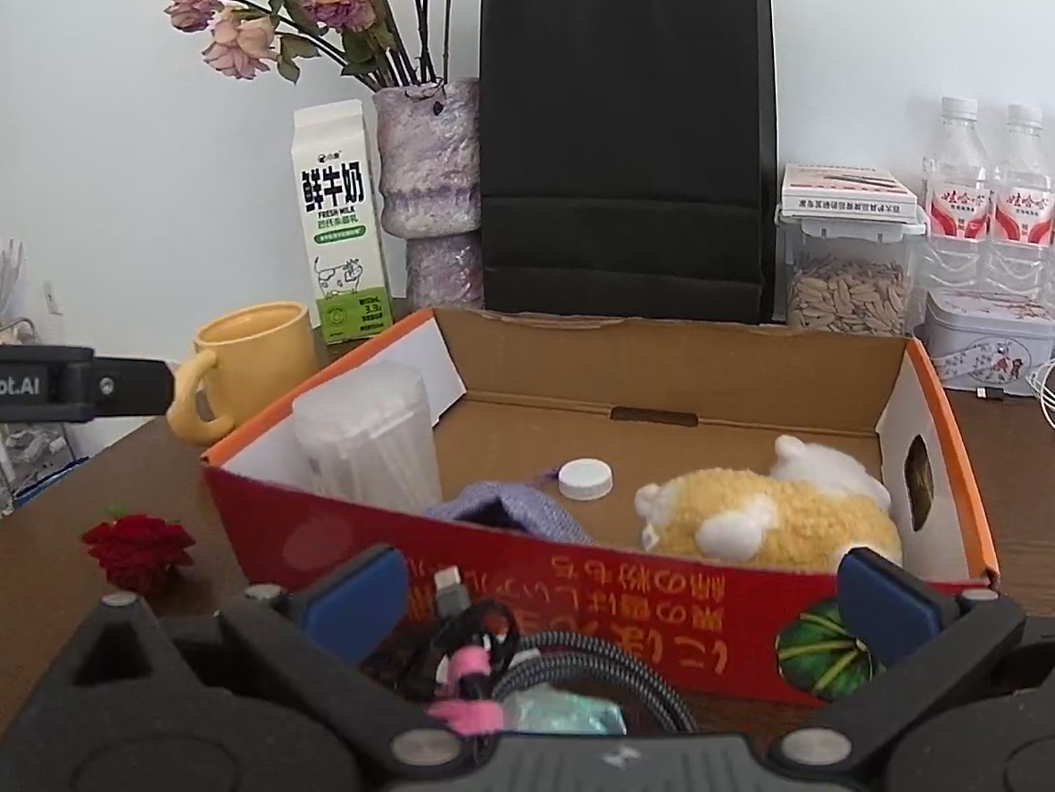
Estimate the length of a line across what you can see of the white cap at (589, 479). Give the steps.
Actual size ~ 3.0 cm
Edges: (558, 479), (612, 479)
Size in the image = 612 - 558 = 54 px
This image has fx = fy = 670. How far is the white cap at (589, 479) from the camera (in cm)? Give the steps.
Distance = focal length * actual size / size in the image = 670 * 3.0 / 54 = 37.2 cm
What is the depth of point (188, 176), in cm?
83.5
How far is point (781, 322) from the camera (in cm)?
55.5
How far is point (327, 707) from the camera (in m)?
0.060
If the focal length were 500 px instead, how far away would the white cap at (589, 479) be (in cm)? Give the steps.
Distance = focal length * actual size / size in the image = 500 * 3.0 / 54 = 27.8 cm
